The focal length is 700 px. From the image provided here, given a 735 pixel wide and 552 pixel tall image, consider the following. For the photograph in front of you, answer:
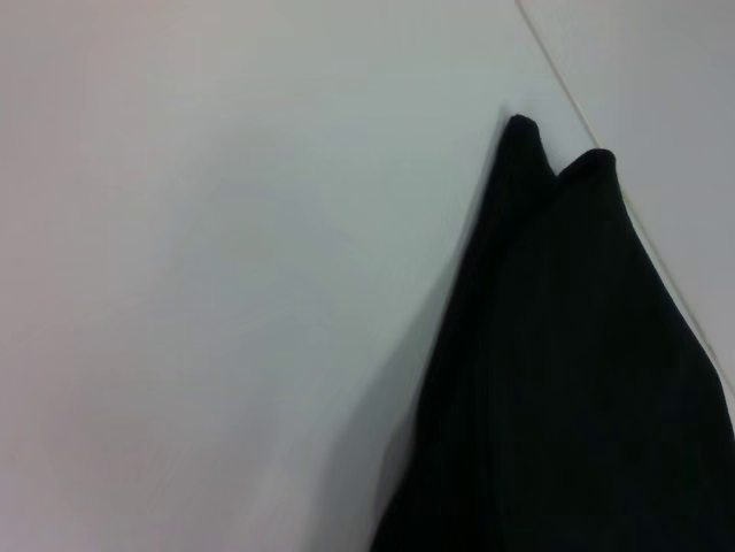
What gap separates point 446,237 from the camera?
24.3 centimetres

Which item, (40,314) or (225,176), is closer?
(40,314)

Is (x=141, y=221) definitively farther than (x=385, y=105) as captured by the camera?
No

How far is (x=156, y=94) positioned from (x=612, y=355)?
0.803 feet

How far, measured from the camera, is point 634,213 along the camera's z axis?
15.42 inches

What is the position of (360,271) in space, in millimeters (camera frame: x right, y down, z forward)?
(0, -2, 205)

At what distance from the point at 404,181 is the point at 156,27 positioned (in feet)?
0.309

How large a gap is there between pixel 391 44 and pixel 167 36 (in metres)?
0.093

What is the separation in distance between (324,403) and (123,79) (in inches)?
3.66

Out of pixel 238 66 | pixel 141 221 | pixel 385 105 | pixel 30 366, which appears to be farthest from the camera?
pixel 385 105

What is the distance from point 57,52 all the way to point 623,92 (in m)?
0.343

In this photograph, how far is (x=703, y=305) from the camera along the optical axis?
0.468 meters

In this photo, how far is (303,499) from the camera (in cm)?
17.6

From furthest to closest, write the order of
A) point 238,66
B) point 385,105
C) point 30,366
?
point 385,105
point 238,66
point 30,366

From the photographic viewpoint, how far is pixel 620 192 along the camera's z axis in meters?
0.360

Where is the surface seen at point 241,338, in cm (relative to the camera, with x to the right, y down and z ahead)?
(-2.8, 1.4, 16.9)

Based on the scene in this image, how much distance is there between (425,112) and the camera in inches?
9.70

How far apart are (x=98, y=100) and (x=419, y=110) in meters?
0.123

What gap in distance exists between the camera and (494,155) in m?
0.279

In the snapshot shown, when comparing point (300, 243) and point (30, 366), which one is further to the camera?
point (300, 243)

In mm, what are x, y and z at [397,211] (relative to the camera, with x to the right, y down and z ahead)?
(12, -22, 224)

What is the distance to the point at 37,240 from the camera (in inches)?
5.31

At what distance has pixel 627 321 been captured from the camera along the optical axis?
34.6cm
